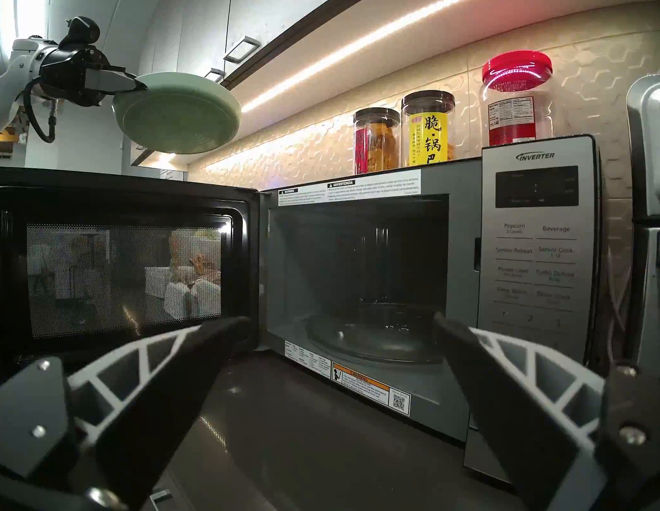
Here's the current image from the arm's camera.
### how far is it the surface at x=72, y=132 to the surface at x=602, y=23
Answer in centimetres.
About 511.7 cm

### checking depth order, the surface at x=602, y=23 or the surface at x=261, y=85 nearer the camera?
The surface at x=602, y=23

### Which is farther away in this picture, the surface at x=371, y=279 or the surface at x=72, y=132?
The surface at x=72, y=132

### Let me know the depth of the surface at x=513, y=35. Answer in centimetres.
About 54.6 cm

### Estimate the real-world distance between the surface at x=371, y=279 and the surface at x=228, y=244. Answer in centimetres.
About 39.1 cm

### Give an estimate of the distance between the surface at x=261, y=85 and the surface at x=513, y=35. Answer in centimetres.
About 62.7 cm

